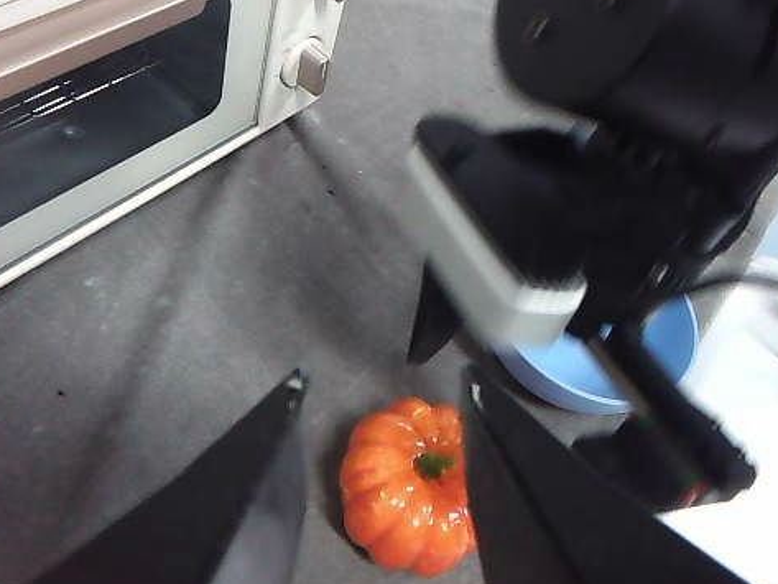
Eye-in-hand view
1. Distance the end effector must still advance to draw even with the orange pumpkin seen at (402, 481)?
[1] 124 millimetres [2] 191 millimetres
2
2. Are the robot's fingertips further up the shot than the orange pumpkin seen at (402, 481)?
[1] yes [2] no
1
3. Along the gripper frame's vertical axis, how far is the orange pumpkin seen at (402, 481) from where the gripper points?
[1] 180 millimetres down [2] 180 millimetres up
1
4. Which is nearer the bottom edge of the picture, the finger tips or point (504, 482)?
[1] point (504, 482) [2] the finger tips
1
